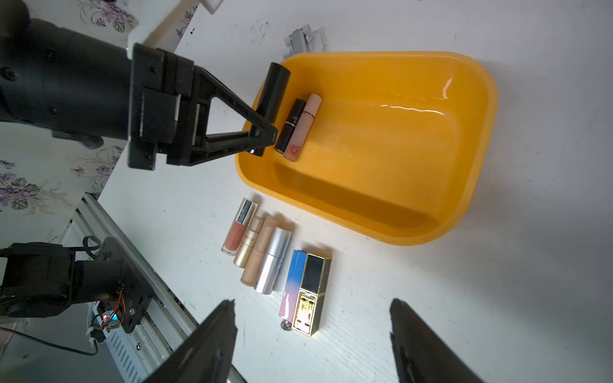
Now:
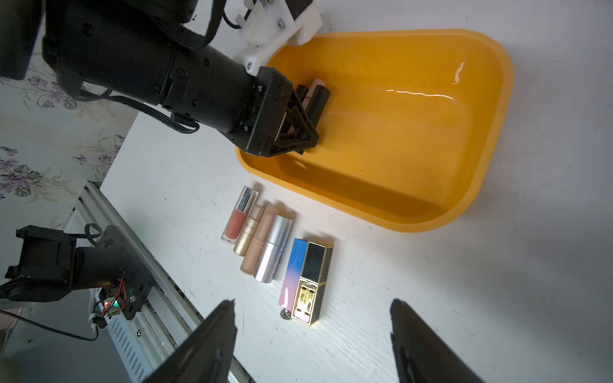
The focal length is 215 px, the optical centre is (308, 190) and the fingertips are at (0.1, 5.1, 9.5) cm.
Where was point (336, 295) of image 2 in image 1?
[336, 305]
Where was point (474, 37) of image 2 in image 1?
[459, 59]
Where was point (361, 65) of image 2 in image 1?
[353, 82]
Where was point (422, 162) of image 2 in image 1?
[416, 175]
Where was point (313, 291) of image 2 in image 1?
[312, 302]
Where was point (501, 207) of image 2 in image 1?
[494, 216]
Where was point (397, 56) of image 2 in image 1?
[388, 74]
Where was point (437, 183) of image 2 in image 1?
[431, 195]
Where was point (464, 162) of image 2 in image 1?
[456, 175]
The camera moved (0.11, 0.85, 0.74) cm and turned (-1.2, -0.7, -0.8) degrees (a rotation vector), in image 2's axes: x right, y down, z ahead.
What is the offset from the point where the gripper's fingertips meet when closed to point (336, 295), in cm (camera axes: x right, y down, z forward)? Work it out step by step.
Match in image 1: (336, 305)
Lens distortion: small
Without the rotation = (336, 305) rotated by (1.2, 0.7, 0.8) degrees = (337, 300)
Disparity in y = 300 - 295 = 5 px, too small to triangulate
Depth ≈ 22.8 cm
Right of the camera ≈ 3.1 cm
Down from the camera ≈ 10.4 cm
Offset = (right, down, depth) - fingertips = (3.1, 10.4, 22.8) - (0.1, 5.1, 9.5) = (3.0, 5.3, 13.3) cm
Between the fingers? no
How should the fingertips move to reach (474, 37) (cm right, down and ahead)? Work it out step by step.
Match in image 1: (459, 59)
Lens distortion: small
Without the rotation = (459, 59) rotated by (1.2, 0.7, 0.8) degrees = (467, 54)
Disparity in y = 54 - 37 = 17 px
Pixels from centre = 54 - 190 = -136 px
Depth = (focal length * move down - pixels from centre * move ahead) / disparity = (215 * 0.85 - (-136) * 0.74) / 17 = (182.75 - (-100.64)) / 17 = 283.39 / 17 = 16.7 cm
Right of the camera ≈ 12.9 cm
Down from the camera ≈ -11.1 cm
Offset = (right, down, depth) - fingertips = (12.9, -11.1, 16.7) - (0.1, 5.1, 9.5) = (12.8, -16.2, 7.2) cm
Between the fingers? no
